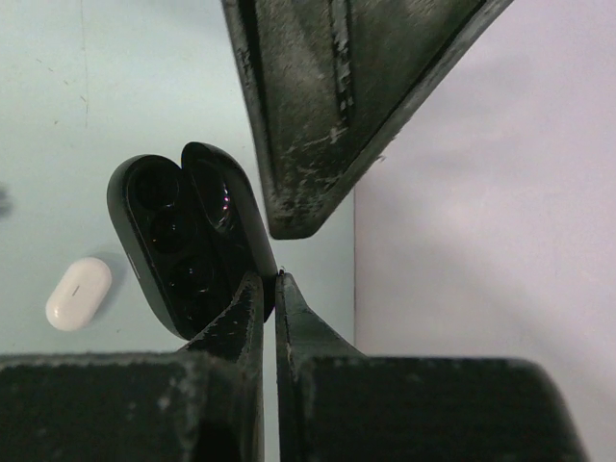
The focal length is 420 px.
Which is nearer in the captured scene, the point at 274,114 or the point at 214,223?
the point at 274,114

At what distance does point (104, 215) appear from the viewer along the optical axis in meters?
0.38

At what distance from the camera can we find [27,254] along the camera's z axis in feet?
1.09

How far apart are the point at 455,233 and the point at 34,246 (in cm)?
47.1

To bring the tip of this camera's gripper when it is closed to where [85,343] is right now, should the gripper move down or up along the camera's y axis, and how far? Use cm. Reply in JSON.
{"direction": "down", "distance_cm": 8.6}

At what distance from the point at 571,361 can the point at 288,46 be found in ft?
1.60

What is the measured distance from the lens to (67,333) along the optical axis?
35.3 cm

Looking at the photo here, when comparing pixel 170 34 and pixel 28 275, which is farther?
pixel 170 34

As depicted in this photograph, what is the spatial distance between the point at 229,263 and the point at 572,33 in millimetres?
502

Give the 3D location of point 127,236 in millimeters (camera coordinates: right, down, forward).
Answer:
(-57, 2, 125)

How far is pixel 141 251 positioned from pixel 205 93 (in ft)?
1.26

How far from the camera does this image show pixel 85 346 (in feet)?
1.19

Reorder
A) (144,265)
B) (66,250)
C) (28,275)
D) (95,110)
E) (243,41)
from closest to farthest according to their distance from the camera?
(243,41) → (144,265) → (28,275) → (66,250) → (95,110)

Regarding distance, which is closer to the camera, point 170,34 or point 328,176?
point 328,176

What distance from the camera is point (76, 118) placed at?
14.35 inches

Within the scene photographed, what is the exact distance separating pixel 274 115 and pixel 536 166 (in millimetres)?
465

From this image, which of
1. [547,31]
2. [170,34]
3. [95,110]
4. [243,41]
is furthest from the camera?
[547,31]

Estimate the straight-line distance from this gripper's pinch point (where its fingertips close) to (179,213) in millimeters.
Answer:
41

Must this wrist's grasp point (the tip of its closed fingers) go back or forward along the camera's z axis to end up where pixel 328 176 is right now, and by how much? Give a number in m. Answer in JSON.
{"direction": "back", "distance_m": 0.041}

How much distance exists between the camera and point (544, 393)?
35 millimetres

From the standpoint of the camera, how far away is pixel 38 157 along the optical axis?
341 millimetres

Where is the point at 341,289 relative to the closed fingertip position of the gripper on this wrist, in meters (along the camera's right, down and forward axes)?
(0.061, 0.068, 0.471)

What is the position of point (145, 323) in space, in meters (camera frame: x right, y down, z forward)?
(-0.164, 0.094, 0.404)

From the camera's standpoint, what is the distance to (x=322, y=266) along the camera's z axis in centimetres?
59.3

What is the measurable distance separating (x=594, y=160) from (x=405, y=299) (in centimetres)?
27.0

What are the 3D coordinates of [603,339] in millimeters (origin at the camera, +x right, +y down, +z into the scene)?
(292, 108, 436)

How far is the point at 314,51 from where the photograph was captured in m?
0.10
